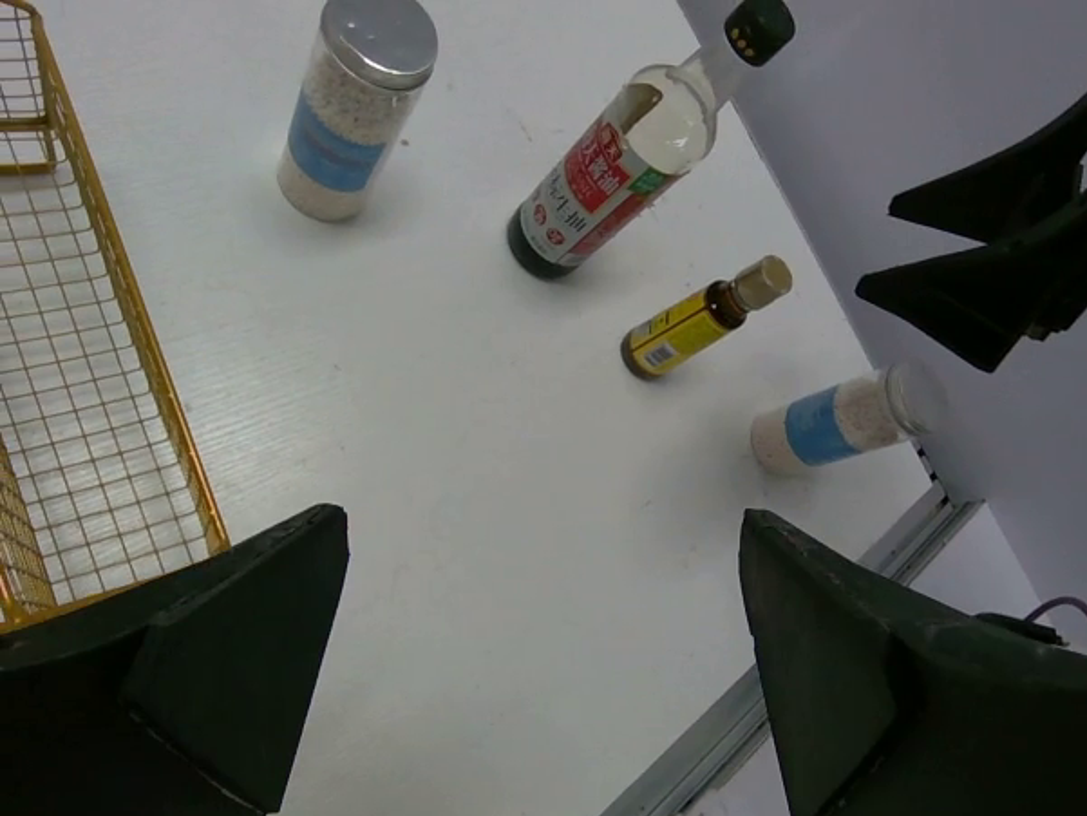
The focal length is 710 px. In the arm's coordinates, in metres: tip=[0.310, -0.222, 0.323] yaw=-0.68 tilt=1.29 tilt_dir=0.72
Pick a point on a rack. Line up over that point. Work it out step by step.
Rack: pixel (105, 362)
Where the gripper would land: (276, 631)
Error right in the picture ≈ -0.111 m
Error up in the picture ≈ 0.137 m
Picture right, in the arm's axes = (cos(yaw), sin(yaw)) = (cos(-0.68), sin(-0.68)) = (0.778, -0.629)
Picture up, in the arm's axes = (-sin(yaw), cos(yaw)) = (0.629, 0.778)
Move = error right × picture right + error up × picture up = -0.111 × (0.778, -0.629) + 0.137 × (0.629, 0.778) = (0.000, 0.176) m
Target = tip + move = (0.310, -0.222) + (0.000, 0.176) = (0.310, -0.046) m
Distance to move = √(0.000² + 0.176²) = 0.176 m
Already lined up (within 0.02 m)? 0.176 ≥ 0.02, so no
